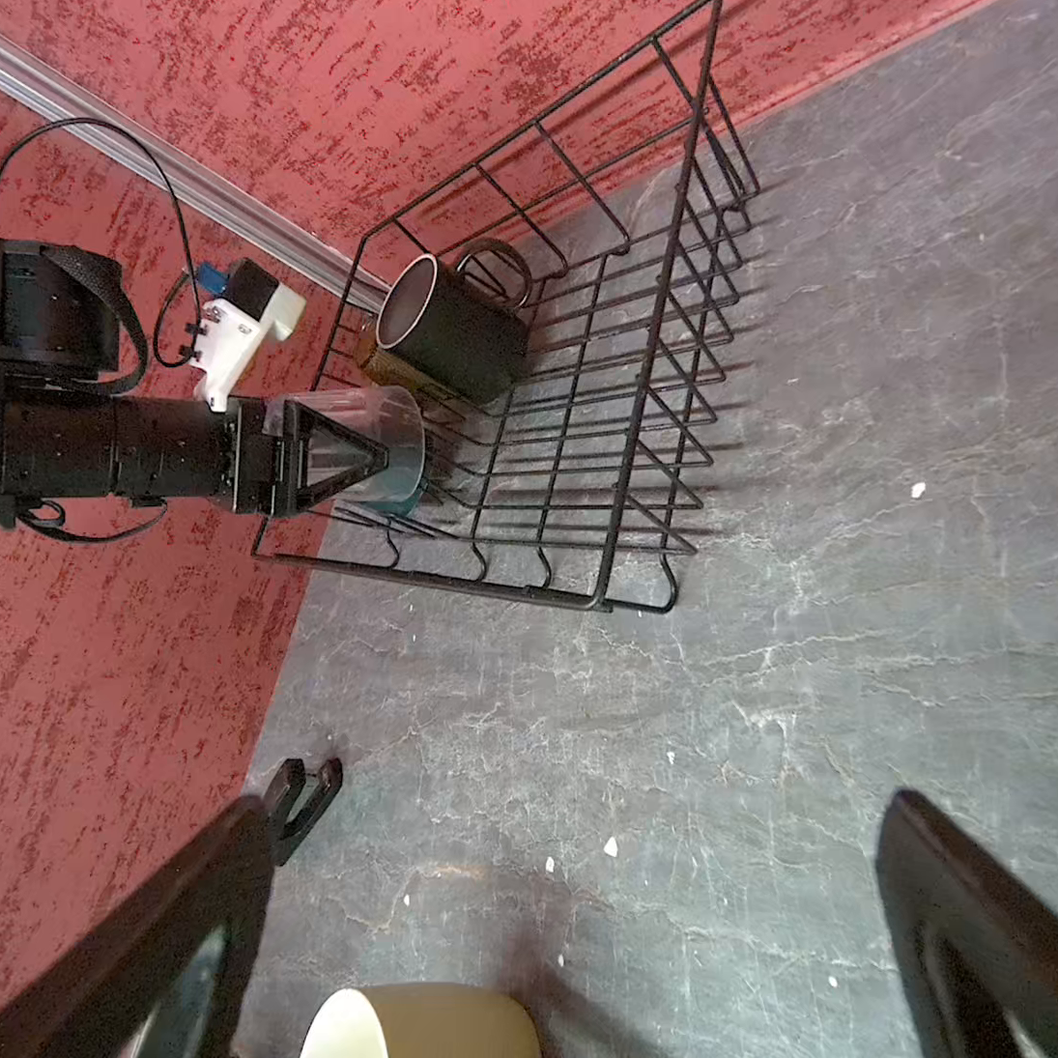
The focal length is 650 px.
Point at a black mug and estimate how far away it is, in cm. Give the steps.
Location: (451, 330)
Endpoints: (402, 272), (526, 345)
Apparent span = sqrt((526 - 402)**2 + (345 - 272)**2) = 144 px
True span ~ 11.4 cm
Depth = focal length * true span / apparent span = 650 * 11.4 / 144 = 51.5 cm
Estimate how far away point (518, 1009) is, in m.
0.362
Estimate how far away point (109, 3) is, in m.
0.560
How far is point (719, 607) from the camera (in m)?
0.369
